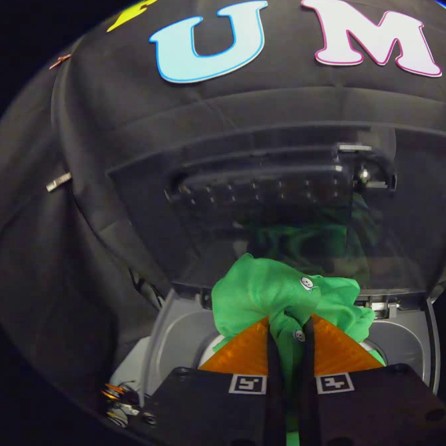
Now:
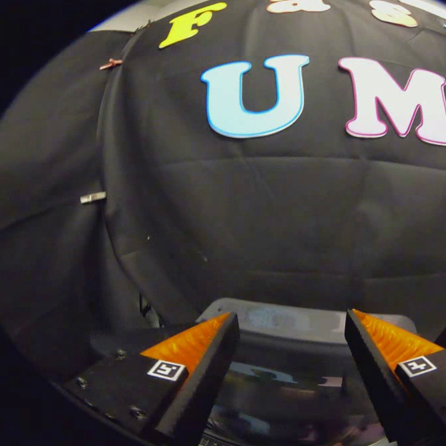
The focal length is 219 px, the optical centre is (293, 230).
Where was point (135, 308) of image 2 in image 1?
[129, 284]
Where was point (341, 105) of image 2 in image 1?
[308, 38]
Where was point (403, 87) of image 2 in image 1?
[377, 23]
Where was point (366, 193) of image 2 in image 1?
[346, 122]
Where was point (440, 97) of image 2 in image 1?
[420, 35]
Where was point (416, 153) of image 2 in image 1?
[398, 81]
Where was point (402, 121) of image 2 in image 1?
[379, 51]
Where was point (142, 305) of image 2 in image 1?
[135, 280]
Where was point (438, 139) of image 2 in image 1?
[422, 70]
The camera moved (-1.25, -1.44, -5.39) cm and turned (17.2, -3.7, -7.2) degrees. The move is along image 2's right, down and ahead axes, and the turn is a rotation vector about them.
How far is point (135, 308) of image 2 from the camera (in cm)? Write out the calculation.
Match in image 1: (129, 284)
Lens distortion: too large to triangulate
Depth by eye: about 77.5 cm
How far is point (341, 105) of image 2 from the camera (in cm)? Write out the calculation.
Match in image 1: (308, 38)
Lens distortion: too large to triangulate
Depth by eye: about 47.7 cm
